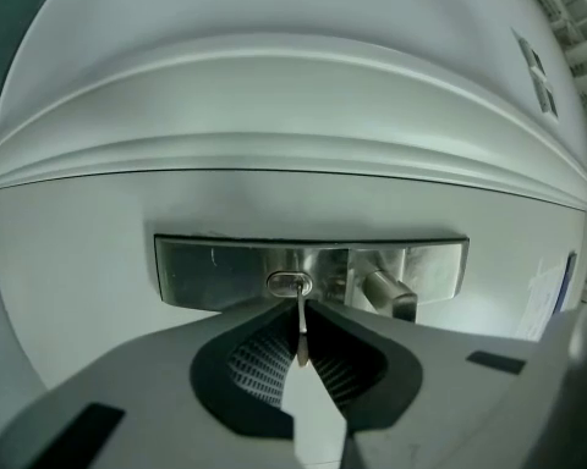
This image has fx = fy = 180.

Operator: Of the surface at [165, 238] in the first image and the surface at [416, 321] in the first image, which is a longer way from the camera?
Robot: surface at [416, 321] in the first image
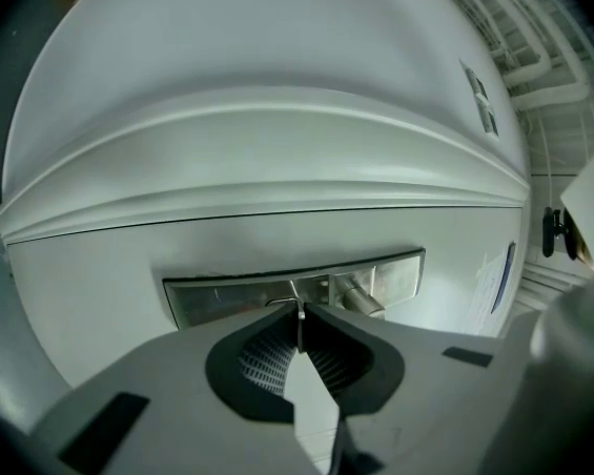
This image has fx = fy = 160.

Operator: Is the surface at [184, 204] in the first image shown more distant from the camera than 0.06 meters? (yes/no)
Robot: yes
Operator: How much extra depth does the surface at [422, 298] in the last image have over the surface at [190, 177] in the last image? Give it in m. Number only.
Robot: 0.090
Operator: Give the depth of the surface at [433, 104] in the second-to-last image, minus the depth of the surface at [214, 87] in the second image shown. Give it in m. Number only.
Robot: 0.021
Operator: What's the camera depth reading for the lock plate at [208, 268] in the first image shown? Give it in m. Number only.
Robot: 0.148
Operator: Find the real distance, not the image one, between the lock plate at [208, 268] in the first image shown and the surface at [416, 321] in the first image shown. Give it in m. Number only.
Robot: 0.230
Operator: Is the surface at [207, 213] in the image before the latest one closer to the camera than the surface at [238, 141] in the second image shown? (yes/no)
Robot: no
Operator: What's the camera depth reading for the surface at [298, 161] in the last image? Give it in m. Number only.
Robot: 0.133
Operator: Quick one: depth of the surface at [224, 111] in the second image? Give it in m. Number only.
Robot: 0.106
